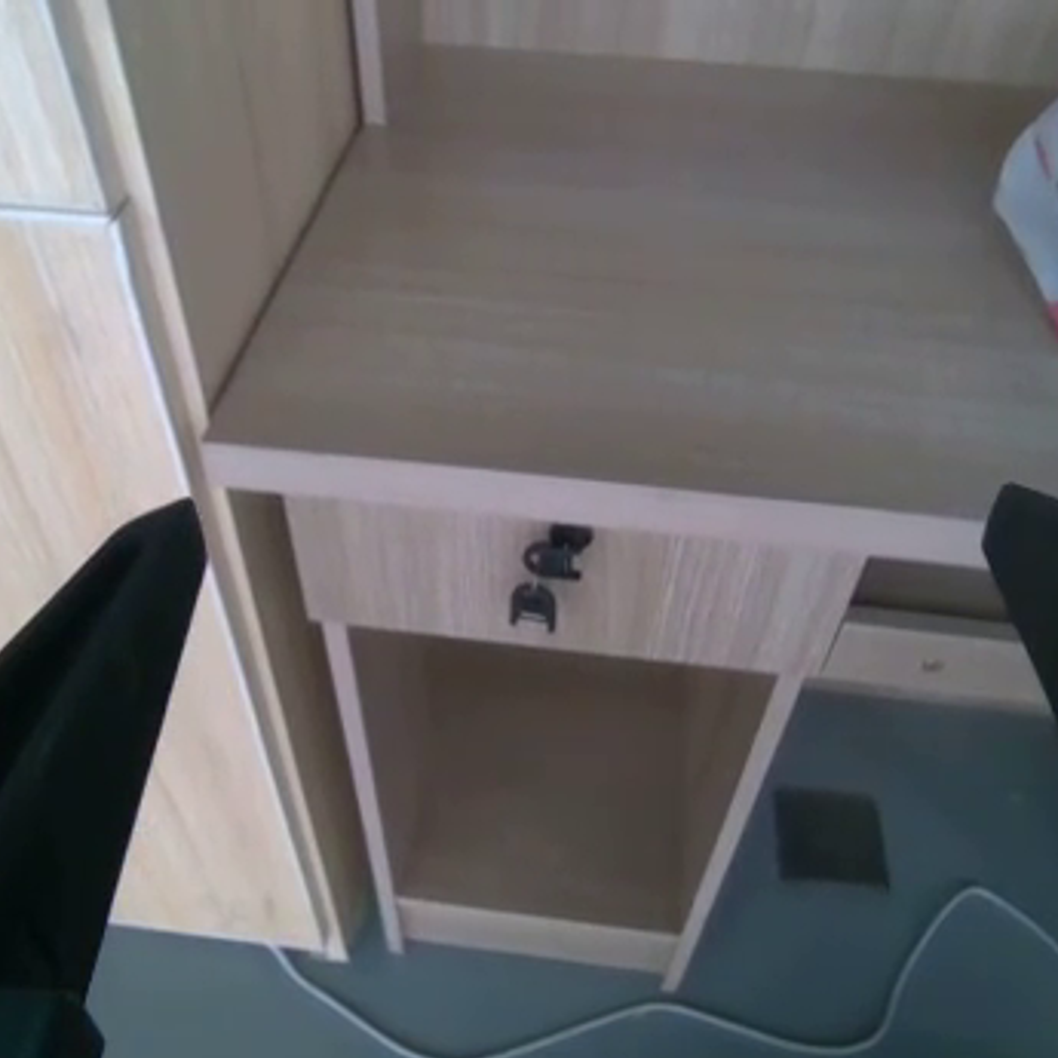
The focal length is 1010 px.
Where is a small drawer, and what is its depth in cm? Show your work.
Location: (685, 599)
Edge pixels: (299, 556), (838, 617)
Size in pixels = √((838 - 299)² + (617 - 556)²) = 542 px
True size ≈ 26.4 cm
Depth = focal length · true size / size in pixels = 1010 · 26.4 / 542 = 49.2 cm
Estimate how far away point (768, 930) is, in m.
0.936
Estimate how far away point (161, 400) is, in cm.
42.3
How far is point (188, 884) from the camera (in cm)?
78.8
